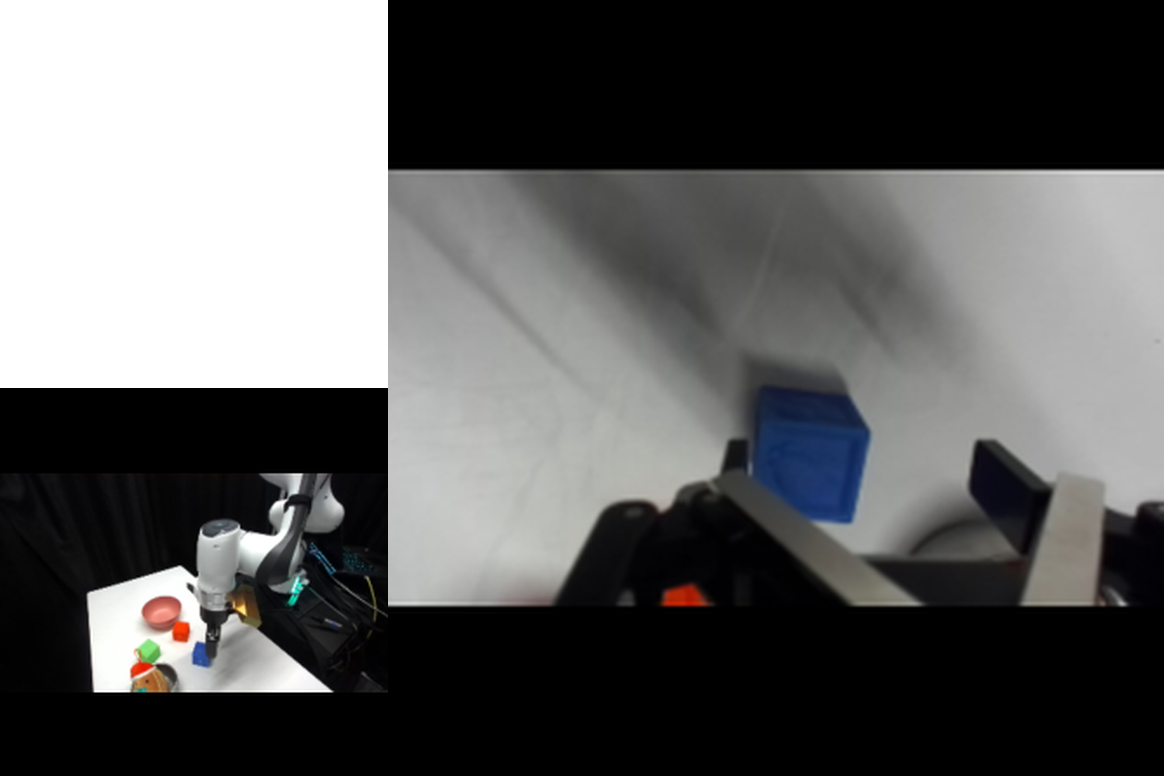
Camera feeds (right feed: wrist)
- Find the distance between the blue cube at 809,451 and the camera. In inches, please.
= 8.0
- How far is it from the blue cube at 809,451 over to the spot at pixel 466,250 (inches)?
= 8.2
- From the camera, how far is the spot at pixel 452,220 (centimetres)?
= 21.7
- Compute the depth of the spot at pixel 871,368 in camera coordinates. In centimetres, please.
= 24.6
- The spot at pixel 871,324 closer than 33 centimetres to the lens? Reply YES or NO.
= YES.
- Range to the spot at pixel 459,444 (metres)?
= 0.254
